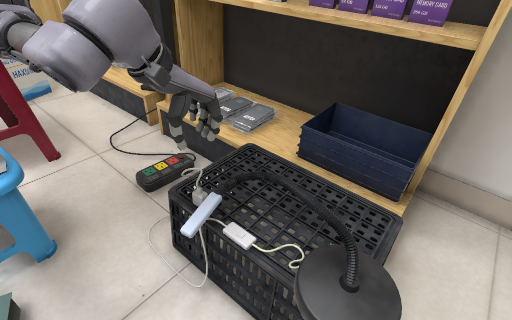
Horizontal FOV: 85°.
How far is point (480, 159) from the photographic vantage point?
0.827 meters

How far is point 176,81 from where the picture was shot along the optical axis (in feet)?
1.332

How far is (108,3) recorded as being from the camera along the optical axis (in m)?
0.304

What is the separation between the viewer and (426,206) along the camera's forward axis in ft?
2.993

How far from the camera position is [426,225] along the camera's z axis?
84.4 cm

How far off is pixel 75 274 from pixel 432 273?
2.856 feet

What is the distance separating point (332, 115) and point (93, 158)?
2.820ft

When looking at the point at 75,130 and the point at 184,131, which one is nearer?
the point at 184,131

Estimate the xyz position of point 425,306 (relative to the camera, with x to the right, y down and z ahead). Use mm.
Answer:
(387, 335, 641)

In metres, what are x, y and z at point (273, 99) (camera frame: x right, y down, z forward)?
(0.073, -0.254, 1.176)

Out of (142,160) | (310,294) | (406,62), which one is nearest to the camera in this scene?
(310,294)

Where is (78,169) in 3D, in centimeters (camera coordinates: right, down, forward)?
(-60.6, 3.2, 95.7)

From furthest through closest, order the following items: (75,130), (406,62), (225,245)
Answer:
(75,130) > (406,62) > (225,245)

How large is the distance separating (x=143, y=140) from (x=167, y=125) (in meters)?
0.114

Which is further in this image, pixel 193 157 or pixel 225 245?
pixel 193 157

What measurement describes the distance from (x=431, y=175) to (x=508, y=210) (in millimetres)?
217

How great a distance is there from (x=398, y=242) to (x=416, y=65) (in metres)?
0.504

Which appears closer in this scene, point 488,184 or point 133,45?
point 133,45

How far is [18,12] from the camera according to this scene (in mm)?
430

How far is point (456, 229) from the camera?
2.751ft

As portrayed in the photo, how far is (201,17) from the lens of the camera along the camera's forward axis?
1074mm

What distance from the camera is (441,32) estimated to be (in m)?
0.578
